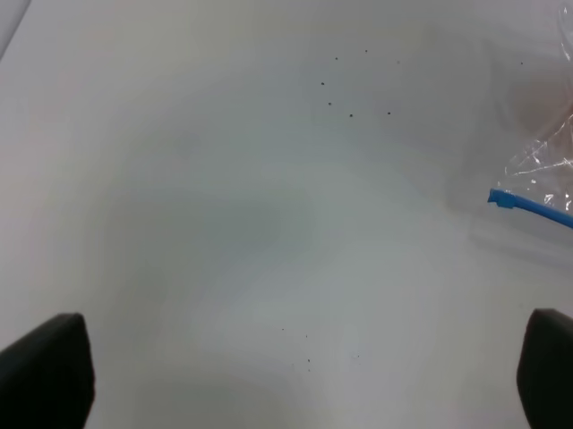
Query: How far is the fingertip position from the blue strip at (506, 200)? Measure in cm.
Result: 36.4cm.
